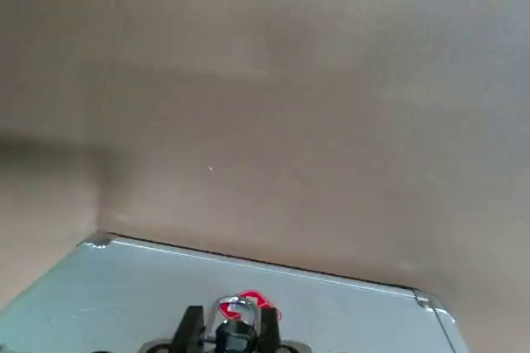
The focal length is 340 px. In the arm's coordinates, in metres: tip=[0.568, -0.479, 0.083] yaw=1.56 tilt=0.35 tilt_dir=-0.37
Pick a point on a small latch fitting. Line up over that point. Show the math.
Small latch fitting: at (235, 333)
Going straight down, the gripper lands at: (233, 325)
Gap right in the image ~ 0.005 m
Gap up in the image ~ 0.014 m, ignoring height (the point only appears below the landing spot because of the viewpoint)
Image right, in the arm's axes = (cos(yaw), sin(yaw)) = (cos(1.56), sin(1.56)) = (0.011, 1.000)
Image up, in the arm's axes = (-sin(yaw), cos(yaw)) = (-1.000, 0.011)
Move = gap right * image right + gap up * image up = 0.005 * (0.011, 1.000) + 0.014 * (-1.000, 0.011) = (-0.014, 0.005) m
New position = tip + move = (0.568, -0.479) + (-0.014, 0.005) = (0.554, -0.474) m
Distance to move = sqrt((-0.014)**2 + 0.005**2) = 0.015 m
Lined up to begin with (within 0.02 m)? 0.015 < 0.02, so yes
